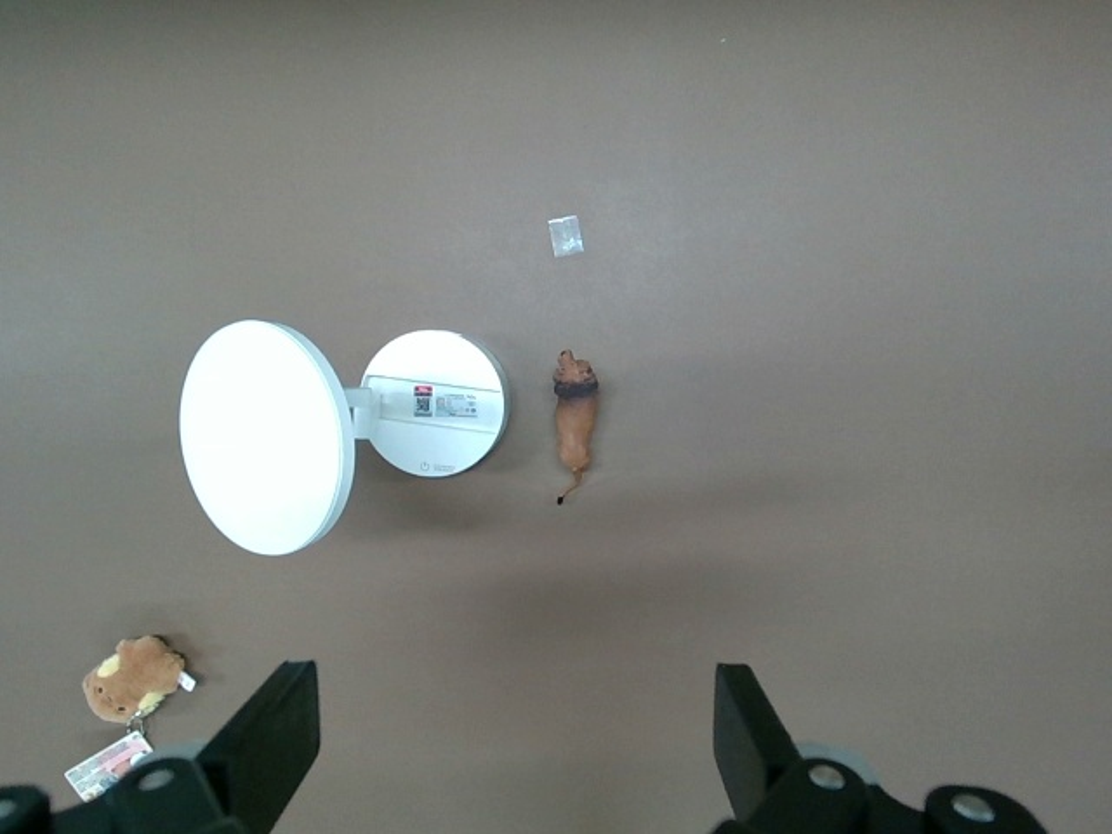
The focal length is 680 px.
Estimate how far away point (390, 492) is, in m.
0.578
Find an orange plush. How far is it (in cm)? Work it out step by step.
Position in the image: (129, 685)
Endpoints: (97, 716), (167, 646)
Span in pixels = √((167 − 97)² + (716 − 646)²) = 99 px
Real span ≈ 8.2 cm
Depth = focal length × real span / span in pixels = 680 × 8.2 / 99 = 56.3 cm
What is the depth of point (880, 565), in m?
0.558
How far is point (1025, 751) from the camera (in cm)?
56.7
